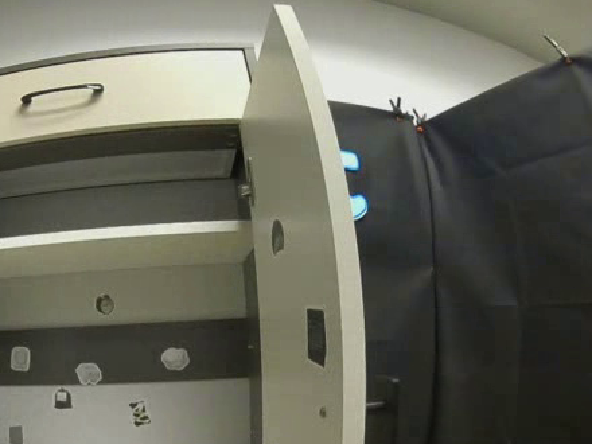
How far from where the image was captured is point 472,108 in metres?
1.18

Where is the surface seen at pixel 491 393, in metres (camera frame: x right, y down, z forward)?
(0.509, 0.411, 0.904)

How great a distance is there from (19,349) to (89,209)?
31.2 centimetres

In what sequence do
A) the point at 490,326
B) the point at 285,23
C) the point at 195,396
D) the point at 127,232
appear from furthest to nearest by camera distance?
the point at 490,326
the point at 195,396
the point at 127,232
the point at 285,23

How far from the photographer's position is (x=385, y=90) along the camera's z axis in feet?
4.49

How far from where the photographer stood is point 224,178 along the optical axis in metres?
0.77

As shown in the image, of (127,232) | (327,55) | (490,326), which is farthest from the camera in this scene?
(327,55)

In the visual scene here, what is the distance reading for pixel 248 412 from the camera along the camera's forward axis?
70.0 centimetres

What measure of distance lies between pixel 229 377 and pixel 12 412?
40.3 centimetres

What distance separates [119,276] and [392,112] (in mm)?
1017

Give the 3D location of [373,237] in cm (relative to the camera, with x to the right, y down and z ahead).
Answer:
(19.9, 3.7, 110.2)

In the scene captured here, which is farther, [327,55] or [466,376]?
[327,55]

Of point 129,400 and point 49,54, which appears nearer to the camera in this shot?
point 129,400

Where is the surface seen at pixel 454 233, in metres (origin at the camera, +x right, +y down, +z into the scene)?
(0.443, 0.010, 1.153)

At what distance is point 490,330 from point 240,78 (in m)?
0.84

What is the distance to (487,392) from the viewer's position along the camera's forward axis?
3.001 ft

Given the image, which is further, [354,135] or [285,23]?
[354,135]

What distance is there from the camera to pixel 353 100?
1294mm

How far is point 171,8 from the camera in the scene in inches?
48.56

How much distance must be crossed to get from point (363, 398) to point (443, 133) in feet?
3.96

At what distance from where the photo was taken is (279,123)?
1.164 ft

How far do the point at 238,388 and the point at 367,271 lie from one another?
491 millimetres

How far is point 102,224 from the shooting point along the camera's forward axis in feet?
2.30
